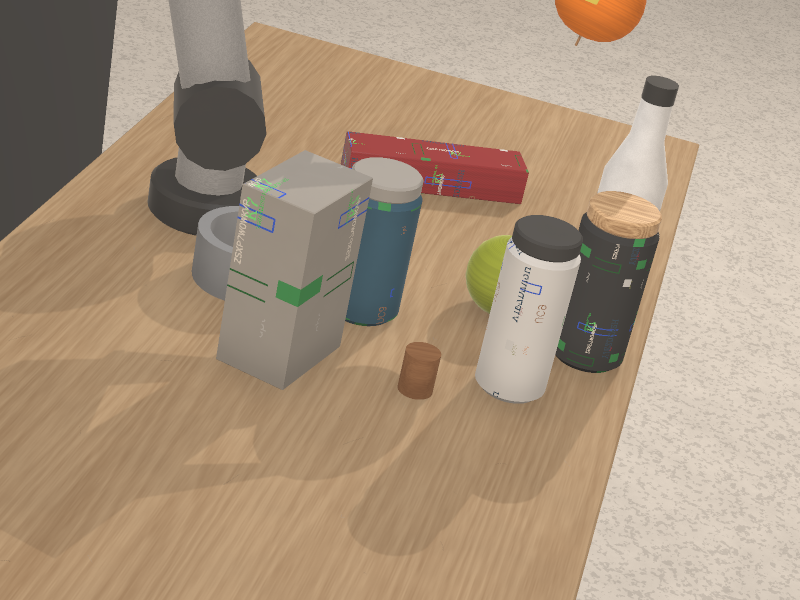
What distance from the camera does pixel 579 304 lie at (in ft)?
4.636

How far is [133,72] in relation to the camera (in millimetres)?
3422

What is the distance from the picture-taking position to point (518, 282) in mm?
1319

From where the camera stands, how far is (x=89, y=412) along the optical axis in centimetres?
125.2

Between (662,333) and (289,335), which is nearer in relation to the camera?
(289,335)

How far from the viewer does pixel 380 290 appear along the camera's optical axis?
4.656 feet

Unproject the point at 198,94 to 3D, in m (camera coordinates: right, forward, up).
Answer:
(-0.181, 1.462, 0.185)

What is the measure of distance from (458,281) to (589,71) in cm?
248.4

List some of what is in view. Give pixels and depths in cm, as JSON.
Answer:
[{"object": "cylinder", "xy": [419, 370], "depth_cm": 134.0}, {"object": "box", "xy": [447, 166], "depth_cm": 168.7}]

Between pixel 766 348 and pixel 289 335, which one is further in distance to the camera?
pixel 766 348

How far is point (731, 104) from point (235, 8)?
8.700ft

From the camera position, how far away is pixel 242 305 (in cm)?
131.5

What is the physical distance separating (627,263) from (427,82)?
653 mm

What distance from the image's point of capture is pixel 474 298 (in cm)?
148.4

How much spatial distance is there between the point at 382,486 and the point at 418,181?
290mm

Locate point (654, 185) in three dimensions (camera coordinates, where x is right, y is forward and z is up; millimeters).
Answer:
(230, 1469, 103)

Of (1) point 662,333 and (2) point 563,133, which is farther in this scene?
(1) point 662,333

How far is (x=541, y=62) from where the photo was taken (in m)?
3.931
